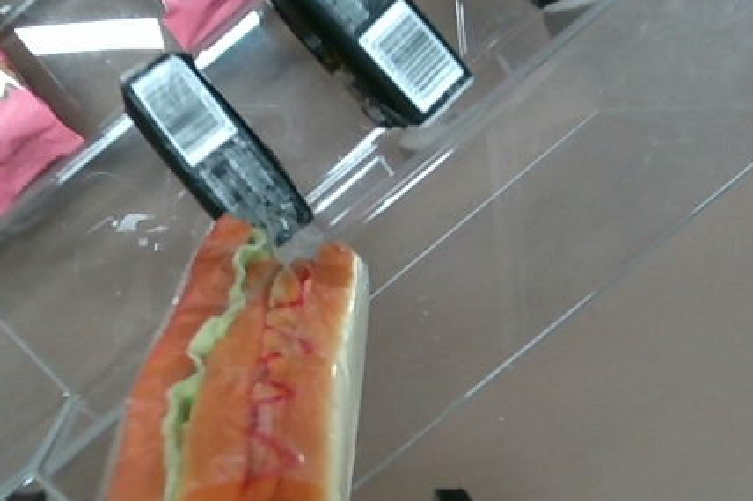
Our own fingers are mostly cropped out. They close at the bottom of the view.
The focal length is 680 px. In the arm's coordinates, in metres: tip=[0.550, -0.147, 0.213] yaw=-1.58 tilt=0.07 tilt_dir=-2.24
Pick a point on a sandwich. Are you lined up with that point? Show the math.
Sandwich: pixel (245, 424)
Spot straight below the gripper: (246, 499)
Gap right in the picture ≈ 0.001 m
Gap up in the picture ≈ 0.021 m
Picture right, in the arm's axes = (cos(yaw), sin(yaw)) = (cos(-1.58), sin(-1.58)) = (-0.009, -1.000)
Picture up, in the arm's axes = (-sin(yaw), cos(yaw)) = (1.000, -0.009)
Move = gap right × picture right + gap up × picture up = 0.001 × (-0.009, -1.000) + 0.021 × (1.000, -0.009) = (0.021, -0.001) m
Target = tip + move = (0.550, -0.147) + (0.021, -0.001) = (0.571, -0.148) m
Length of the move = √(0.021² + (-0.001)²) = 0.021 m
Lined up (within 0.02 m)? 0.021 ≥ 0.02, so no
